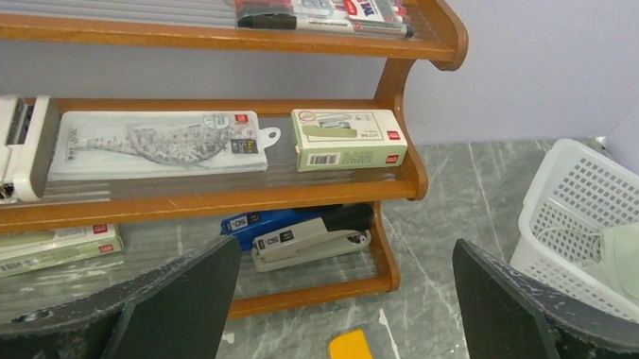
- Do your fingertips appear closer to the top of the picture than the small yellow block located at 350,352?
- Yes.
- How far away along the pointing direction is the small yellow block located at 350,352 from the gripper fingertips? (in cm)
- Approximately 6.7 cm.
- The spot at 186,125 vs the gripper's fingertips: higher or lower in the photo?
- Higher.
